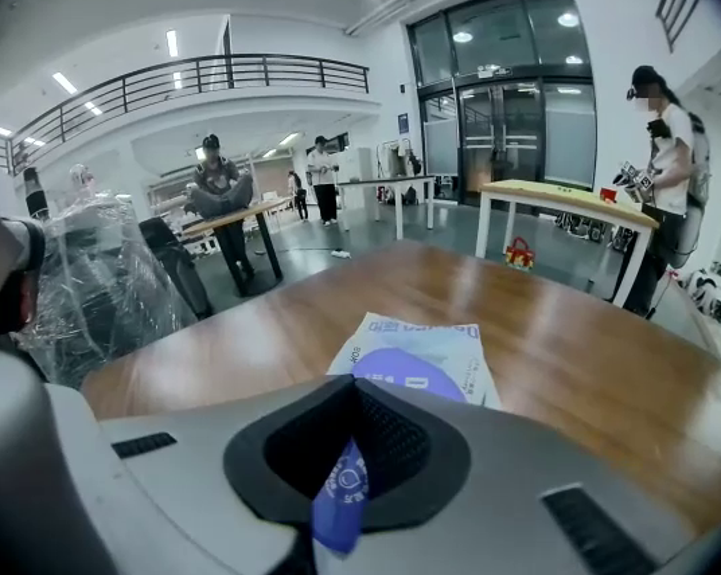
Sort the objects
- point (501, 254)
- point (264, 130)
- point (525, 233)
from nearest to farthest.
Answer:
point (501, 254) → point (525, 233) → point (264, 130)

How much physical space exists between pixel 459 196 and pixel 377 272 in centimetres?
439.2

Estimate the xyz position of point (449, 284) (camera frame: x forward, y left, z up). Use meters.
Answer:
(0.246, -0.114, 0.004)

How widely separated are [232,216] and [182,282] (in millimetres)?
641

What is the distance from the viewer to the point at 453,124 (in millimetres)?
3076

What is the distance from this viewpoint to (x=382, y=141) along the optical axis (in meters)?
4.119

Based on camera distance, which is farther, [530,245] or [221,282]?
[221,282]

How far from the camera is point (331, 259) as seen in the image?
2.255 m

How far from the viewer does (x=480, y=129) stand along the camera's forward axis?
109.93 inches

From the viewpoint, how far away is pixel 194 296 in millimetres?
1369

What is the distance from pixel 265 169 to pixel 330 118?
2.885 m

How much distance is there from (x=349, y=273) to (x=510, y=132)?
14.051 ft

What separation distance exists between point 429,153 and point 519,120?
194.4 centimetres

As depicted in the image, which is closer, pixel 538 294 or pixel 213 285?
pixel 538 294

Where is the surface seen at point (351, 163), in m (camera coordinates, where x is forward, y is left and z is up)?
(4.506, 0.214, 3.078)

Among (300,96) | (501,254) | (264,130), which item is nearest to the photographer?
(501,254)

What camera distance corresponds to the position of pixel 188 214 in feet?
9.177

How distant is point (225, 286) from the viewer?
83.55 inches

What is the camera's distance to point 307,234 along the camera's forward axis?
3.308m

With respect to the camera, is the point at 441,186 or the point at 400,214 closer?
the point at 400,214

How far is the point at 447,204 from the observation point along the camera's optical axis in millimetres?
3877

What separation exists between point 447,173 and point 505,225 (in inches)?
76.49

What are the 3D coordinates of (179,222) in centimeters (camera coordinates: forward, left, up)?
(268.8, 312.0, 109.4)
